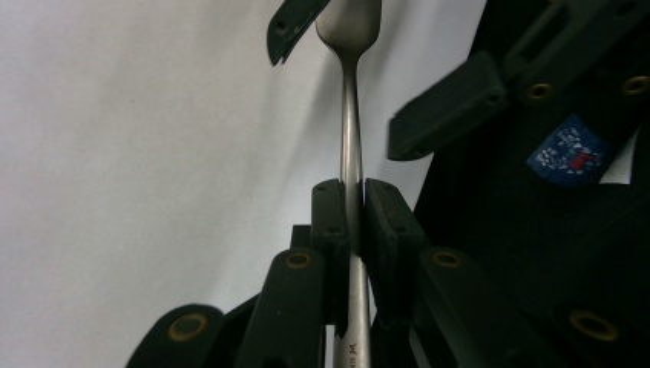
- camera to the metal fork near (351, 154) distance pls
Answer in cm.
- Approx. 9.2 centimeters.
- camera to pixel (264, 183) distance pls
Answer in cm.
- Approx. 15.7 centimeters.
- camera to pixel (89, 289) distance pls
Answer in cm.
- Approx. 14.2 centimeters.
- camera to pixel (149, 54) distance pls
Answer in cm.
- Approx. 14.9 centimeters.
